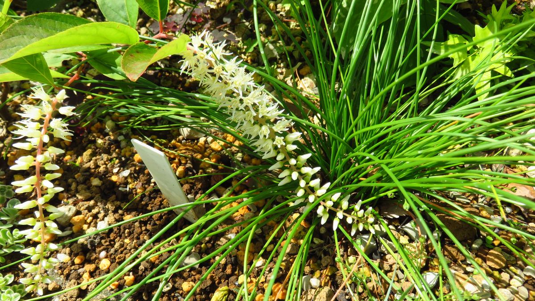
**How far is the blank plant marker from me, looking through this camera? I need it in m. Tell me briefly.**
Maybe 0.357 metres.

**Along the viewing direction, how far away is the pink stem of flower spike at x=38, y=176? I need it in m. Answer in a sentence.**
I'd estimate 0.312 metres.

**Which one is more in the foreground, the flower stalk at x=40, y=180 or point x=135, y=193? Answer in a sentence.**
The flower stalk at x=40, y=180 is closest.

